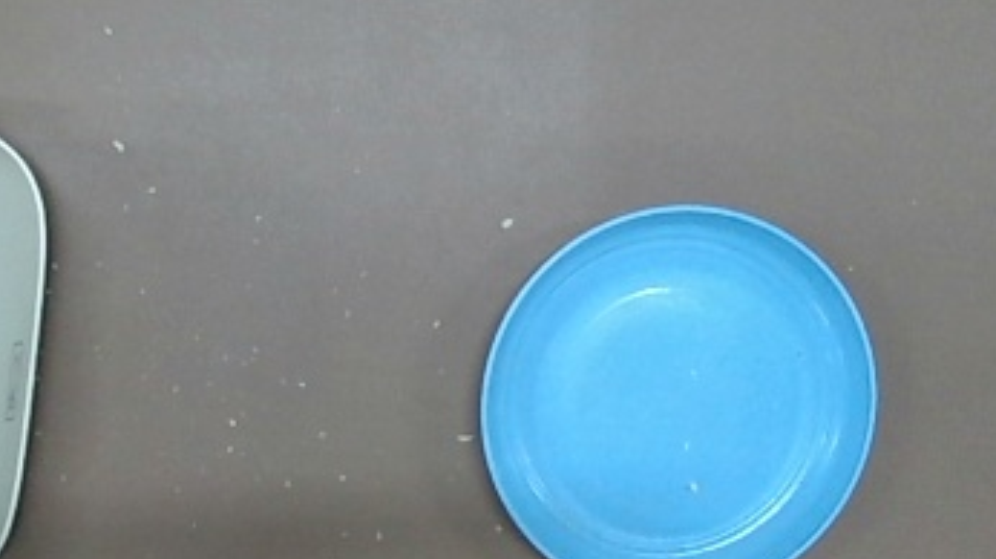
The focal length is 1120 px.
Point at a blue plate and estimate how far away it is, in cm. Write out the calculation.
Location: (683, 376)
Endpoints: (482, 403), (876, 403)
Span in pixels = 876 - 482 = 394 px
Real span ≈ 19.8 cm
Depth = focal length · real span / span in pixels = 1120 · 19.8 / 394 = 56.3 cm
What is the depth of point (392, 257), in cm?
56.4
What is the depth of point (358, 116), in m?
0.553
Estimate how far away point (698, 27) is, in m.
0.551
